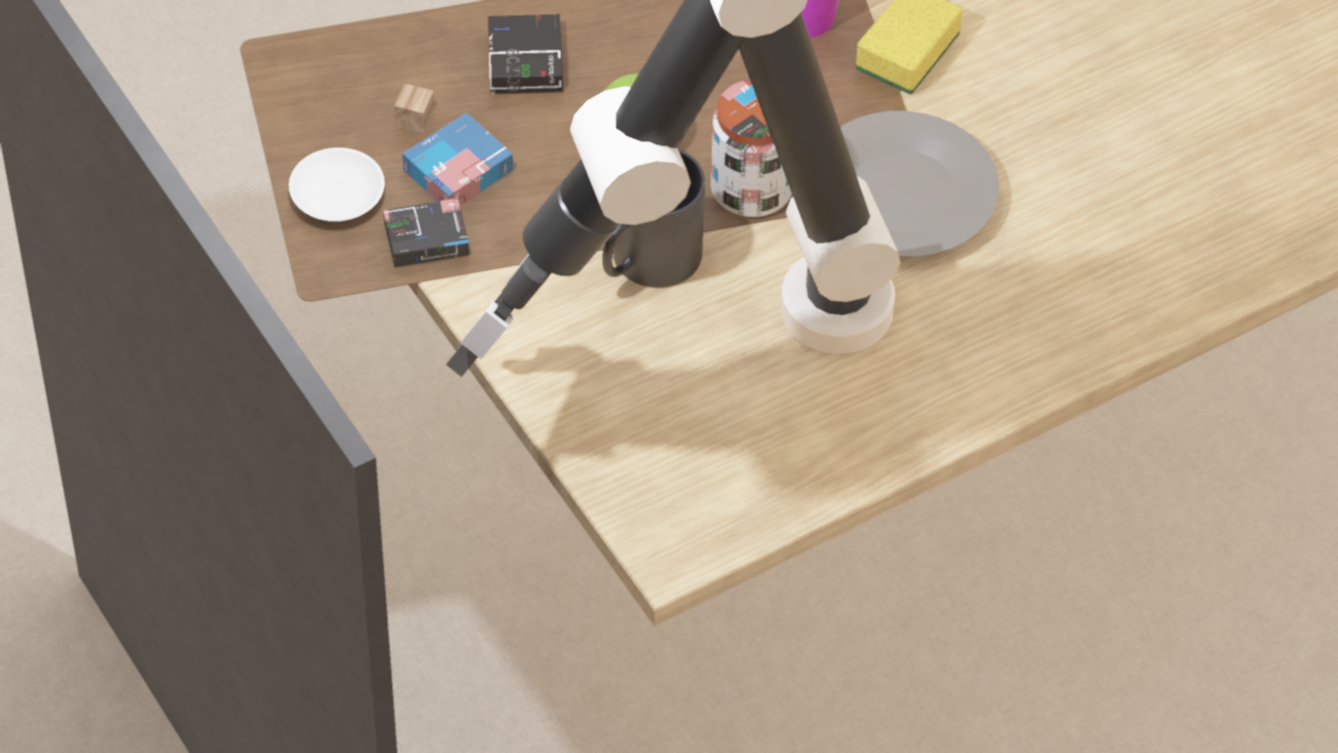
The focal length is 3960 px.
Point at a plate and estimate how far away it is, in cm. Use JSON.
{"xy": [923, 178], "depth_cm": 392.6}
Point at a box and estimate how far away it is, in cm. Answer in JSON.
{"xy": [525, 53], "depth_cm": 398.8}
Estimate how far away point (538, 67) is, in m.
3.977
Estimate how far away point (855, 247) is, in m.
3.680
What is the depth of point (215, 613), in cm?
386.4
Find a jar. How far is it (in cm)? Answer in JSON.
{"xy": [745, 157], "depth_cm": 382.1}
